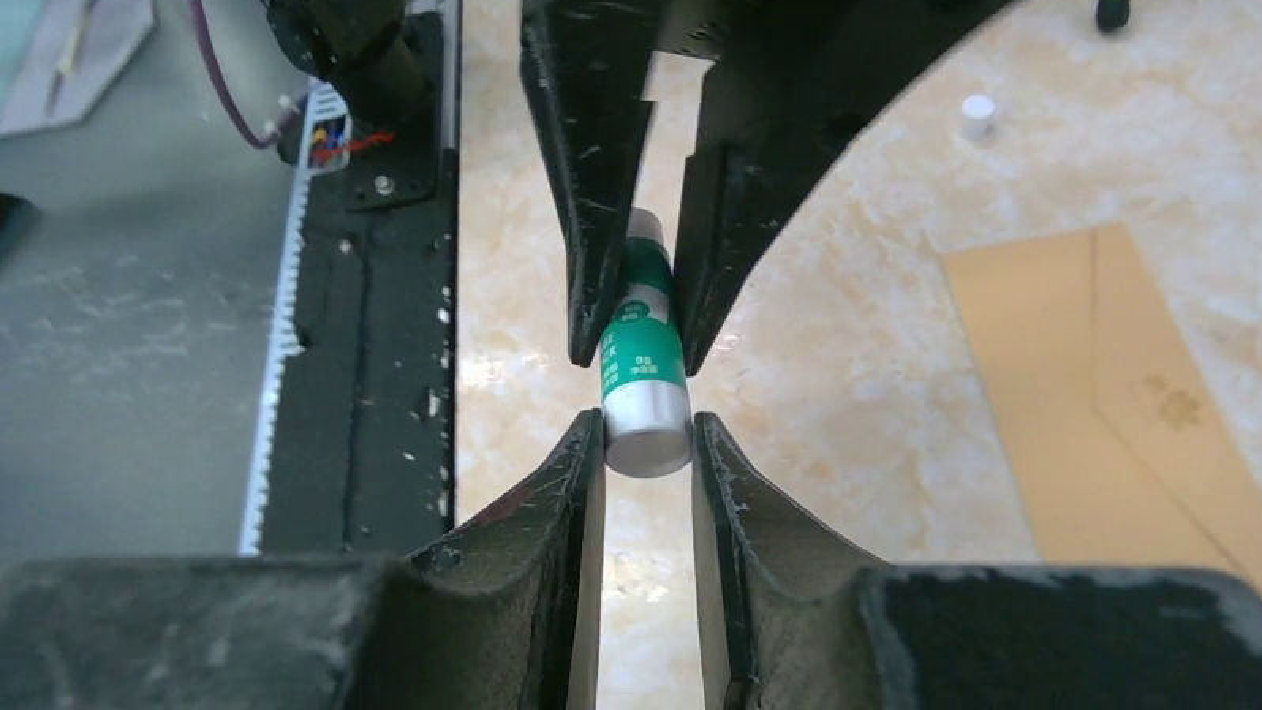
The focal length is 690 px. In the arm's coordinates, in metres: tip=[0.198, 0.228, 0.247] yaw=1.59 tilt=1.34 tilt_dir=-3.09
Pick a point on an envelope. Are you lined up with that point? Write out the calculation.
Envelope: at (1142, 495)
Where the gripper would land if it went straight down: (652, 429)
Offset right in the image ≈ 0.216 m
Offset up in the image ≈ 0.033 m (measured parallel to the ground, though from here the point appears below the landing spot)
Image right, in the arm's axes = (cos(yaw), sin(yaw)) = (cos(1.59), sin(1.59)) = (-0.019, 1.000)
Image up, in the arm's axes = (-sin(yaw), cos(yaw)) = (-1.000, -0.019)
Move = offset right × image right + offset up × image up = 0.216 × (-0.019, 1.000) + 0.033 × (-1.000, -0.019) = (-0.037, 0.215) m
Target = tip + move = (0.198, 0.228) + (-0.037, 0.215) = (0.161, 0.443) m
Length of the move = √((-0.037)² + 0.215²) = 0.218 m
Lined up (within 0.02 m)? 0.218 ≥ 0.02, so no
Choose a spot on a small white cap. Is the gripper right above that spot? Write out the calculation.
Small white cap: at (979, 108)
Where the gripper would land if it went straight down: (652, 429)
Offset right in the image ≈ 0.176 m
Offset up in the image ≈ 0.279 m
Image right, in the arm's axes = (cos(yaw), sin(yaw)) = (cos(1.59), sin(1.59)) = (-0.019, 1.000)
Image up, in the arm's axes = (-sin(yaw), cos(yaw)) = (-1.000, -0.019)
Move = offset right × image right + offset up × image up = 0.176 × (-0.019, 1.000) + 0.279 × (-1.000, -0.019) = (-0.282, 0.171) m
Target = tip + move = (0.198, 0.228) + (-0.282, 0.171) = (-0.084, 0.399) m
Length of the move = √((-0.282)² + 0.171²) = 0.330 m
Lined up (within 0.02 m)? 0.330 ≥ 0.02, so no
